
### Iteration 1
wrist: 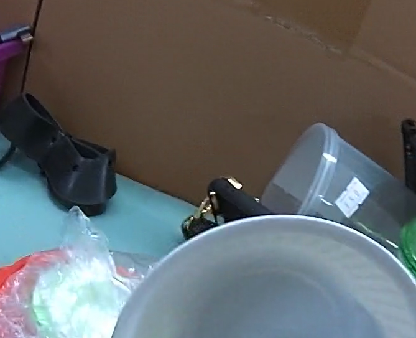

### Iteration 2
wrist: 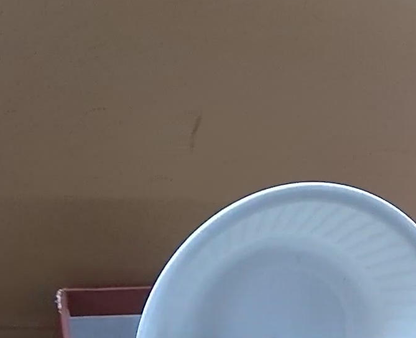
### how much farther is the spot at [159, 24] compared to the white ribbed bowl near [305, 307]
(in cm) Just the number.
4.1

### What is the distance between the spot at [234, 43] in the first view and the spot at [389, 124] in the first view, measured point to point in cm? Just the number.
12.0

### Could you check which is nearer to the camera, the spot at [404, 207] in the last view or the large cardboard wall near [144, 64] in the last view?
large cardboard wall near [144, 64] in the last view

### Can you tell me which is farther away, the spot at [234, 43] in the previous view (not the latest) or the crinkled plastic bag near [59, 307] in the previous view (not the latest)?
spot at [234, 43] in the previous view (not the latest)

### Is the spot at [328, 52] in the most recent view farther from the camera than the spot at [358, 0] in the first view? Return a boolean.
False

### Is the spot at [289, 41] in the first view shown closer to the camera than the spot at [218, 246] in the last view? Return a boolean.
False

